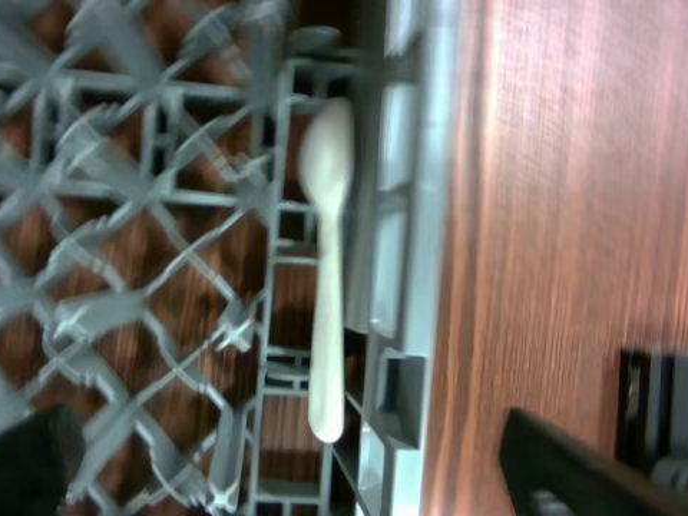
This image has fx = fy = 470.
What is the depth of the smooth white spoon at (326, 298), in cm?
21.9
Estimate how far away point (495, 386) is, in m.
0.249
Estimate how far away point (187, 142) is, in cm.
23.0
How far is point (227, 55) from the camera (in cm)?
23.1
